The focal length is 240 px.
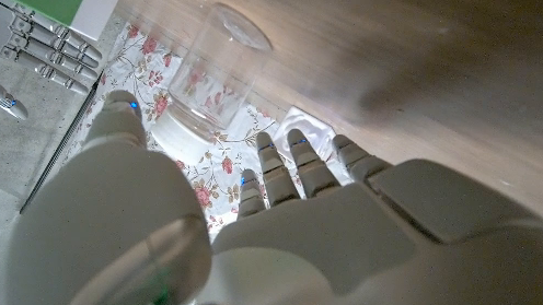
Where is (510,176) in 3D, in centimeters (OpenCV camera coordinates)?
(11.0, 1.0, 12.9)

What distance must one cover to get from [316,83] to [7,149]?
1140 mm

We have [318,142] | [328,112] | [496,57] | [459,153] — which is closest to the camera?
[496,57]

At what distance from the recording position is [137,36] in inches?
31.50

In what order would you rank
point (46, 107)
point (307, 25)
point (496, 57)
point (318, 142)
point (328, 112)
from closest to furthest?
point (496, 57), point (307, 25), point (328, 112), point (318, 142), point (46, 107)

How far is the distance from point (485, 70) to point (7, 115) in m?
1.143

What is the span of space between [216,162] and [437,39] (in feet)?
2.203

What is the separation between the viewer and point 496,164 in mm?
125

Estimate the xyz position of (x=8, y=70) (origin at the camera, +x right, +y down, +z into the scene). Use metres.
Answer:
(-0.822, -0.236, 0.659)

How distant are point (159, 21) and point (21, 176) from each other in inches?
39.30

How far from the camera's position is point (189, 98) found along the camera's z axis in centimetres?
13.8

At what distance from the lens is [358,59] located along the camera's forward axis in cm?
10.6

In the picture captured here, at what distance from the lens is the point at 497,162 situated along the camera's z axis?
12.2cm

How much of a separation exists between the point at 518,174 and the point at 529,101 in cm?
6.5

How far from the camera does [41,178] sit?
0.911 metres

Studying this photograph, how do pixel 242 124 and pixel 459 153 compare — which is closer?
pixel 459 153

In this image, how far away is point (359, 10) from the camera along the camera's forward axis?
3.03 inches

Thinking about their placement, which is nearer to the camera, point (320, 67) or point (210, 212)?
point (320, 67)

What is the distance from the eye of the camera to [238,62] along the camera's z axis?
0.477 ft

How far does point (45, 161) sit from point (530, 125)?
4.253 ft

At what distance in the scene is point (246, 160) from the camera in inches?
26.86

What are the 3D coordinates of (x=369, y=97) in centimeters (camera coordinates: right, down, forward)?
(5.1, -2.7, 13.7)

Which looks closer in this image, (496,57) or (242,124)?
(496,57)
